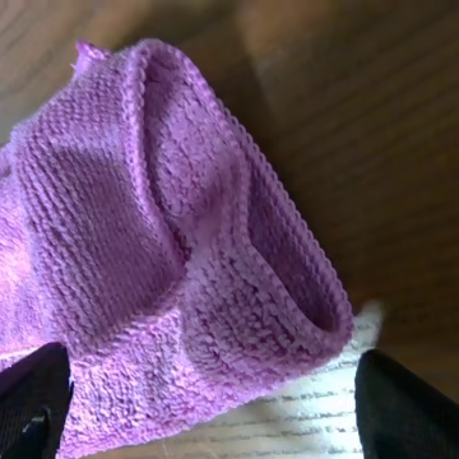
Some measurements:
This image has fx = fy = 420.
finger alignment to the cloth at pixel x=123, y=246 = 2.4 centimeters to the left and 2.0 centimeters up
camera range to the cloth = 11.2 centimeters
